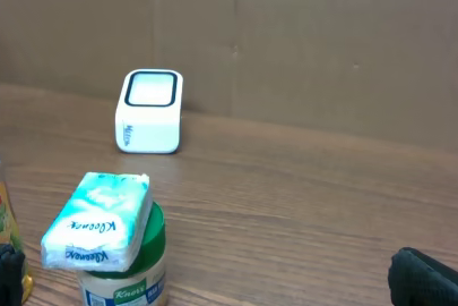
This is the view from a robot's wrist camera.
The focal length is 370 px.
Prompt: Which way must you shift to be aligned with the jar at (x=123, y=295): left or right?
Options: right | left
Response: left

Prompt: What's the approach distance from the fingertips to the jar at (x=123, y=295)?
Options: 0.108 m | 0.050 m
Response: 0.108 m

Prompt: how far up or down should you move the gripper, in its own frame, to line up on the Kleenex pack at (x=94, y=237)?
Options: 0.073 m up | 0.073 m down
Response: 0.073 m down

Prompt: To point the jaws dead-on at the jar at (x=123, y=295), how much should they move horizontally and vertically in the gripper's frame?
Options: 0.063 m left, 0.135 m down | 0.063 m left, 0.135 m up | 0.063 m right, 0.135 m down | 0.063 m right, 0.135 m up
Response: 0.063 m left, 0.135 m down

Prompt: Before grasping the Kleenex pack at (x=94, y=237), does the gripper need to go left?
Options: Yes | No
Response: Yes

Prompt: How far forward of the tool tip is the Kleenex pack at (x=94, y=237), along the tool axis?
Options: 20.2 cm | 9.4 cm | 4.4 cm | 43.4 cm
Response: 9.4 cm

